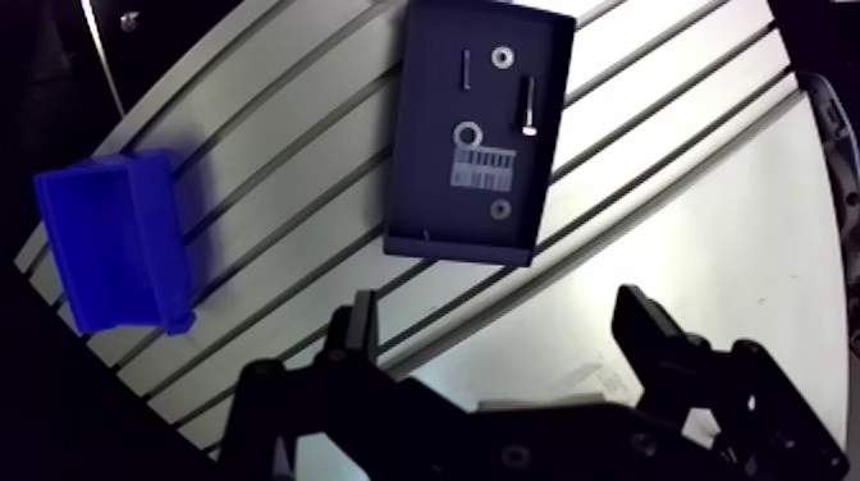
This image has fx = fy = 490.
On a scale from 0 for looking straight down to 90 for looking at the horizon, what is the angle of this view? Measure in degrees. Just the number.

22

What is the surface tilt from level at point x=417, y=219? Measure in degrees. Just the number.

1

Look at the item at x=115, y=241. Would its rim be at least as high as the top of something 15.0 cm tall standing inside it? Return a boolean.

false

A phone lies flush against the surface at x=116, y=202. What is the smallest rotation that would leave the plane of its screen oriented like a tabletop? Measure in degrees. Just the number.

7

